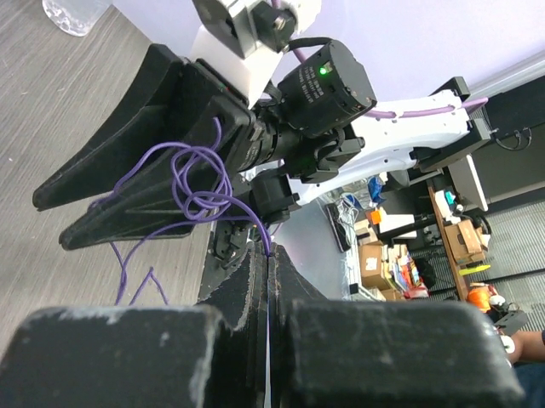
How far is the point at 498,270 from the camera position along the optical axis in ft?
9.568

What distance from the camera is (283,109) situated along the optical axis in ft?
0.856

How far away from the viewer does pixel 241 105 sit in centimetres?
19.4

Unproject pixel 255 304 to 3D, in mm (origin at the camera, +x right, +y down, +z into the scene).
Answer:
(-4, 23, 78)

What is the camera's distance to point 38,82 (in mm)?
423

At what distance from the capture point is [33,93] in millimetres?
412

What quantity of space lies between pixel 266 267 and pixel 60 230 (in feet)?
1.200

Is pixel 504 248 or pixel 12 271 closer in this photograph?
pixel 12 271

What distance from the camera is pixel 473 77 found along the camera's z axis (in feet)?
2.338

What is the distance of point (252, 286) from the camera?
9.1 cm

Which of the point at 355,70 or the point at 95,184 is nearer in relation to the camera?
the point at 95,184

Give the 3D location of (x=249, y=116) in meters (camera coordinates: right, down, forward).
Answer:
(-0.013, -0.051, 0.193)

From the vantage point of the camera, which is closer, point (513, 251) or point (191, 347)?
point (191, 347)

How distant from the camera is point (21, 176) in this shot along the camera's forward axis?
1.209ft

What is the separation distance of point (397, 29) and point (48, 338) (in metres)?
0.742

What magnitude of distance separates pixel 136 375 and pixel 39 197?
0.669 ft

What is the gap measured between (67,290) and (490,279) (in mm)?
3390
